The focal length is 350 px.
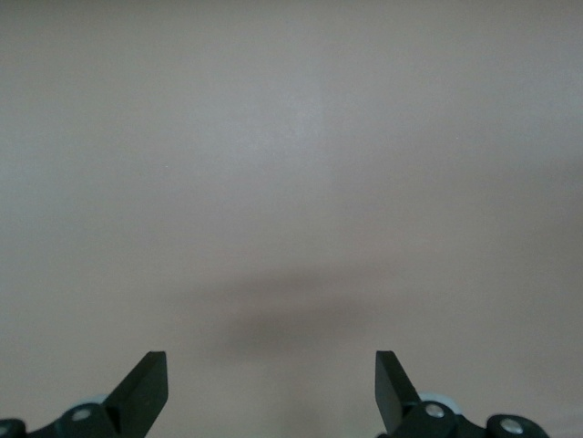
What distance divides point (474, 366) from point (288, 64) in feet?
2.04

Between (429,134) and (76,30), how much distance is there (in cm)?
59.8

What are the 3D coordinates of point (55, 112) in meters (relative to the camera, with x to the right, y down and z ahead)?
(-0.391, -0.180, 0.572)

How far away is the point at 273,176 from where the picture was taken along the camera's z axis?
0.59 m

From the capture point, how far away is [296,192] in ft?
1.96

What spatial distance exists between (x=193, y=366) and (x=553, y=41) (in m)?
0.82

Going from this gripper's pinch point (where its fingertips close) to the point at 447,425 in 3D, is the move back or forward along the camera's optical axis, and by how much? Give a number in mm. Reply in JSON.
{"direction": "back", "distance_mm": 66}

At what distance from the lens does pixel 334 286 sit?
0.61 metres

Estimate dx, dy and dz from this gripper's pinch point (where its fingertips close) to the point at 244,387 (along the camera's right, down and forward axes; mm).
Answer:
(-79, 232, 465)

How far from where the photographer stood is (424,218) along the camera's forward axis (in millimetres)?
608

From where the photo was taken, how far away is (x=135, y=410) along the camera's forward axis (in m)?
0.12

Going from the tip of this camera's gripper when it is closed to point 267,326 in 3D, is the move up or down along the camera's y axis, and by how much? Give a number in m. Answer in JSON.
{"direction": "down", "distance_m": 0.119}

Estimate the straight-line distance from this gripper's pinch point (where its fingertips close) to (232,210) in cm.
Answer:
45.0

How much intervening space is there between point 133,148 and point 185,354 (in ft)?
1.20

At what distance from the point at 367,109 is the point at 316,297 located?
0.33 meters

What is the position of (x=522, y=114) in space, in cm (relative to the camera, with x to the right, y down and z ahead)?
(38.8, -18.4, 59.4)

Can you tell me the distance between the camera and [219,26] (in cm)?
56.6

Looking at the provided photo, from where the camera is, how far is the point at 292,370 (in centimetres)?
62.9

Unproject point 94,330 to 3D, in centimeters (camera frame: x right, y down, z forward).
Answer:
(-34.9, 18.8, 61.1)

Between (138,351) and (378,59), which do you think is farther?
(138,351)

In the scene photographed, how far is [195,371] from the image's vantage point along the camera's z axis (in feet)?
2.05

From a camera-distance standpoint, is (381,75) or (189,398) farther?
(189,398)

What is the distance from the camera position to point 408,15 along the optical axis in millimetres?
573

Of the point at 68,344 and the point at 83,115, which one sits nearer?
the point at 83,115

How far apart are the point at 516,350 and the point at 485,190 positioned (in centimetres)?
30.0
